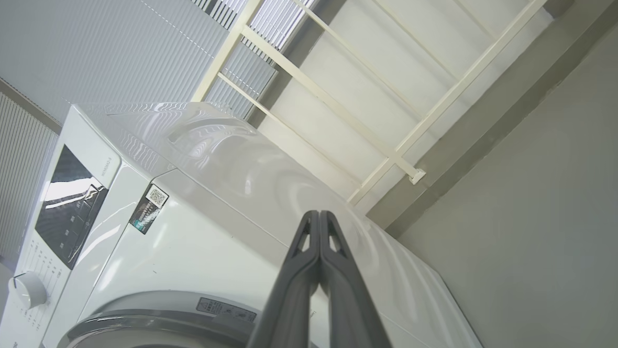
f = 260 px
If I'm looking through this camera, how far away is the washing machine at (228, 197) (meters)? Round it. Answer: Maybe 0.36 m.
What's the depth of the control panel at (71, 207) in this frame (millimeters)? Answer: About 321 mm.
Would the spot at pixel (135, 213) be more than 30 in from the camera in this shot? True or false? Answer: False.
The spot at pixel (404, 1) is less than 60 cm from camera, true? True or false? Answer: False.
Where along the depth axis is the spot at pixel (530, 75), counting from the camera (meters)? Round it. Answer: The depth is 0.91 m.
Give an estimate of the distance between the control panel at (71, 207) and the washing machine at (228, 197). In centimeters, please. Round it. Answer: About 20 cm.
